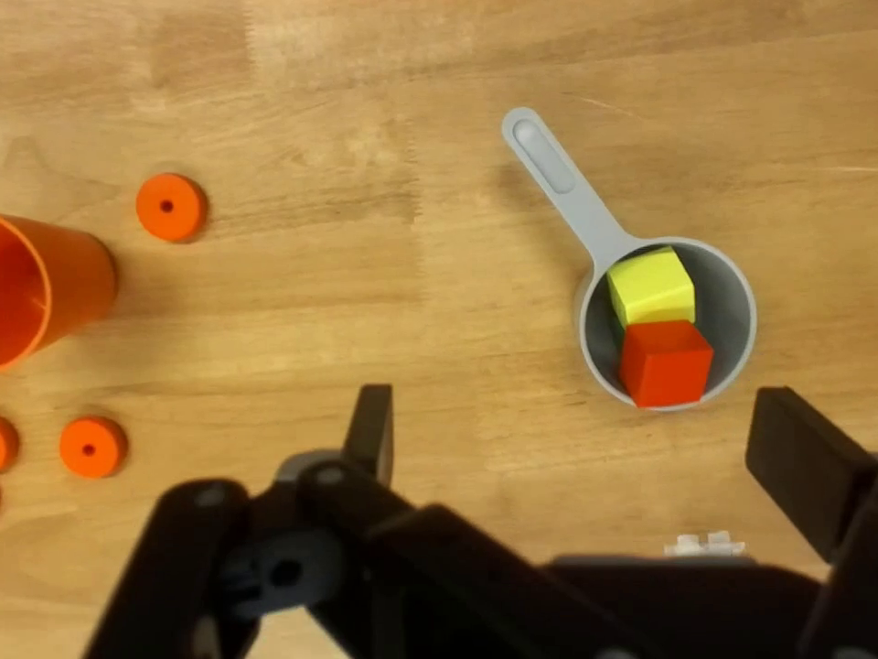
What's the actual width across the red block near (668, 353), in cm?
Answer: Maybe 4.1cm.
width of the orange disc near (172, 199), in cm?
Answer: Something like 3.9cm.
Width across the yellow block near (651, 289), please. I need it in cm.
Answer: I'd put it at 3.8cm.
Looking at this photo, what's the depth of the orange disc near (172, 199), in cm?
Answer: 37.0cm or so.
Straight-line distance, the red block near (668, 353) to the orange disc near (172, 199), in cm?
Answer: roughly 27.3cm
